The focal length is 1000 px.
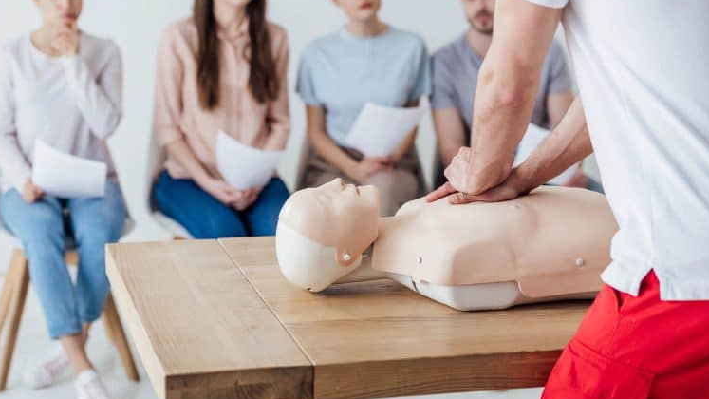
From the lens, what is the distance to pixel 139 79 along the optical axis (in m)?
3.89

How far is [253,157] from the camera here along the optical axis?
123 inches

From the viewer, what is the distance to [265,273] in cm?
166

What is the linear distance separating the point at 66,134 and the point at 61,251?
1.56 ft

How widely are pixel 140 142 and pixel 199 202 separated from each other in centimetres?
92

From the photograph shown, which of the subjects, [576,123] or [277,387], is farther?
[576,123]

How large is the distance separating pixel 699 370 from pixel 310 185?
2.36 metres

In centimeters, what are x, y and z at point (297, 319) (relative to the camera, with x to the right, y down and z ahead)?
(-8, 17, 142)

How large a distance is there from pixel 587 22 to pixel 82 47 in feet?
7.66

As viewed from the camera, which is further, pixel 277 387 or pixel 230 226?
pixel 230 226

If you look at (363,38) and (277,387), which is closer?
(277,387)

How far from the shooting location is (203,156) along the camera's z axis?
3338mm

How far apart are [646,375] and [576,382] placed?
86mm

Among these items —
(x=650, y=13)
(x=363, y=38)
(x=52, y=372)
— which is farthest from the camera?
(x=363, y=38)

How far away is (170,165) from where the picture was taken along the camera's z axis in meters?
3.30

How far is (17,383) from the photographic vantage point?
9.69ft

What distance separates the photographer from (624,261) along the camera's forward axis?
1239 mm

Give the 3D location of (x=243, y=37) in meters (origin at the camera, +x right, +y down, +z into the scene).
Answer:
(-0.37, -0.55, 3.39)

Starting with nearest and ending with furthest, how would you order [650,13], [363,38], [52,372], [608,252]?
[650,13] < [608,252] < [52,372] < [363,38]

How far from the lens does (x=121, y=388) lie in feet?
9.72

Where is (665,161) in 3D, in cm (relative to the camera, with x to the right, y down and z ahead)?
(37, -4, 119)

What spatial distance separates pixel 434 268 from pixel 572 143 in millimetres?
331

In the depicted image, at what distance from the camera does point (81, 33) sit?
326cm
